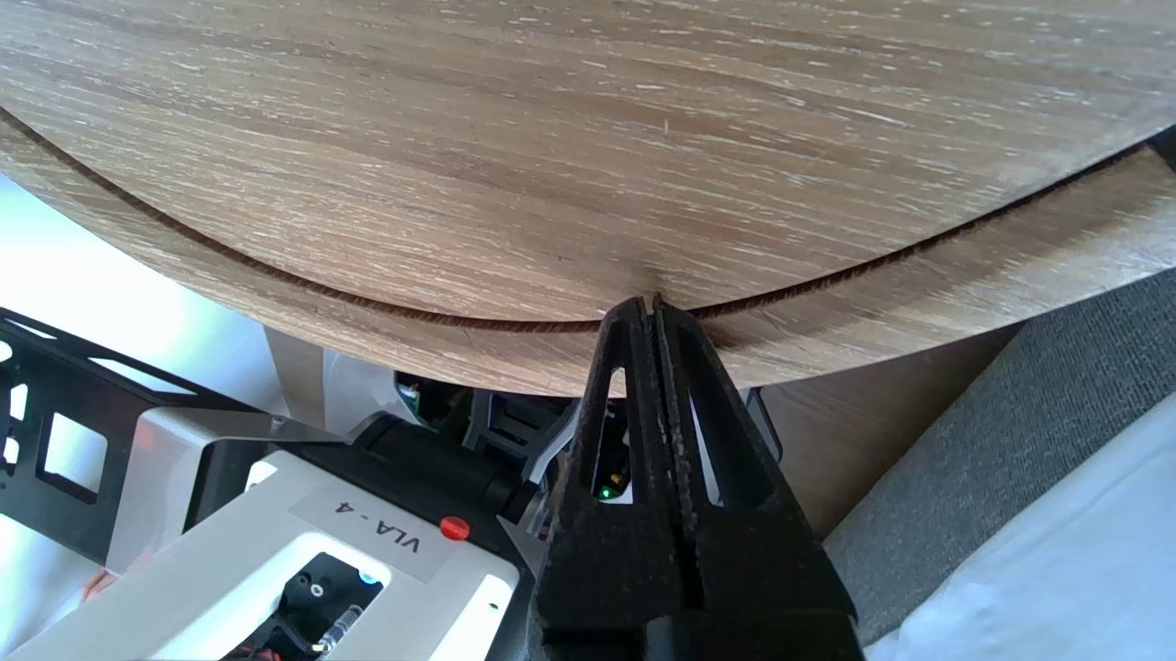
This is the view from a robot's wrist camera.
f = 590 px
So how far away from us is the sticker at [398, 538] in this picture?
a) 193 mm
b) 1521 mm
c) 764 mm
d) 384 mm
d
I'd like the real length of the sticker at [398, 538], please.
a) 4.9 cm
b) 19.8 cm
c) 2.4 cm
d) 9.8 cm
d
